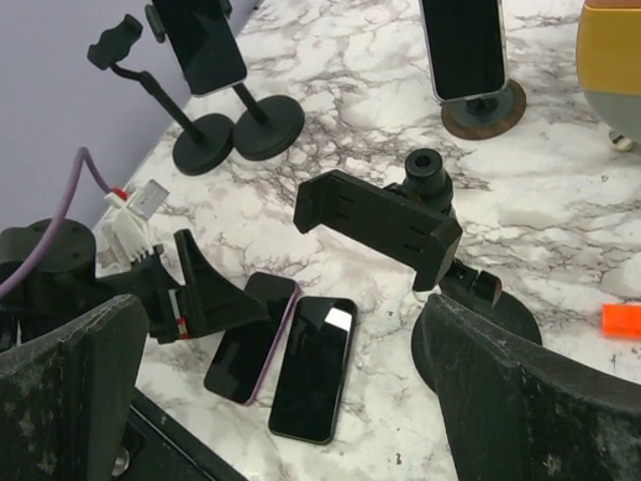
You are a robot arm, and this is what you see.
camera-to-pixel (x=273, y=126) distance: 68.6 centimetres.
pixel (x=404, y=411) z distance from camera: 44.3 centimetres.
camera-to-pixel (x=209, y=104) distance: 80.9 centimetres.
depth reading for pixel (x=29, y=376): 8.4 centimetres.
